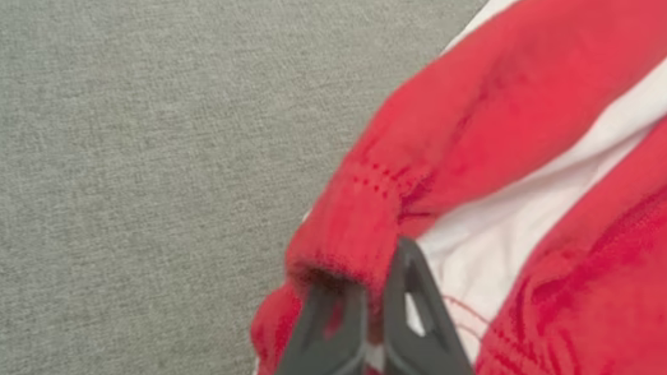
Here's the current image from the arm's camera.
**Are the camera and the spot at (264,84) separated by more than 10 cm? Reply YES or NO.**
YES.

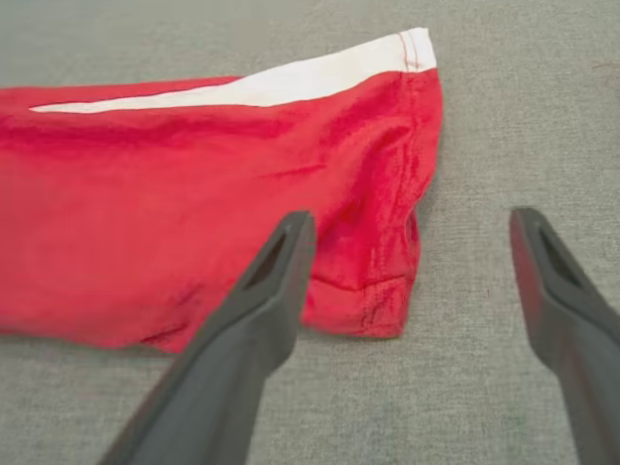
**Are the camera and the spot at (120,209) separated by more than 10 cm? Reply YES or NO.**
YES.

